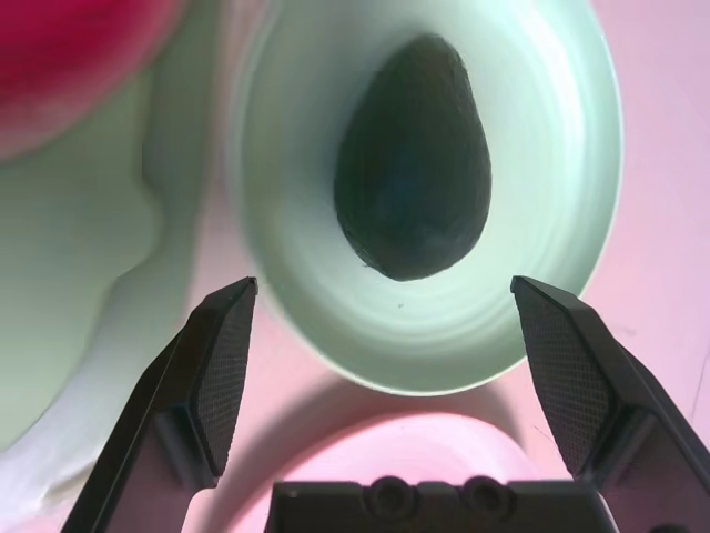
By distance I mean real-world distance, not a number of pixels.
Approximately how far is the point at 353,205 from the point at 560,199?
12.6cm

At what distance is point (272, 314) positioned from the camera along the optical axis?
0.178 meters

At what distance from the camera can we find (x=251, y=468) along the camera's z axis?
184mm

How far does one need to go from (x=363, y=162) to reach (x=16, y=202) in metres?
0.114

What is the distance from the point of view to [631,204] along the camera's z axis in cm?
25.5

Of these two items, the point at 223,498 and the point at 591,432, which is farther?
the point at 223,498

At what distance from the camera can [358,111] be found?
0.573 ft

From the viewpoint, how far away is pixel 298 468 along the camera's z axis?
189 millimetres

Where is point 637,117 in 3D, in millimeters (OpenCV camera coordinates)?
(165, -85, 247)

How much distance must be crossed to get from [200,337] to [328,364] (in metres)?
0.088

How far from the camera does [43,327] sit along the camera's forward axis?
0.146 meters

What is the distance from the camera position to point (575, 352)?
9.2cm

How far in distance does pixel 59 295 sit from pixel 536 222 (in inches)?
8.33

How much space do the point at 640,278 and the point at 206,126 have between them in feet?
0.866

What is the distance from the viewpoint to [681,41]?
0.822 ft

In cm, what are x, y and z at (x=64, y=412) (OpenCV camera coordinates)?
(-10.0, 5.2, 15.2)

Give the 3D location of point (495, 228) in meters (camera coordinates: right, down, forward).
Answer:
(0.073, -0.019, 0.217)

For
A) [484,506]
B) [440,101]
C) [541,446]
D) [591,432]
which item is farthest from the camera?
[541,446]

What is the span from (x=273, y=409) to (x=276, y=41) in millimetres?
146

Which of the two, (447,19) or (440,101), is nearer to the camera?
(440,101)

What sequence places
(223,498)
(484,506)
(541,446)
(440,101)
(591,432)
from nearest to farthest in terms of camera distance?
1. (484,506)
2. (591,432)
3. (440,101)
4. (223,498)
5. (541,446)

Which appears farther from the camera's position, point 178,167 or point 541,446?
point 541,446

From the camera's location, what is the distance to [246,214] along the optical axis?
16.8cm
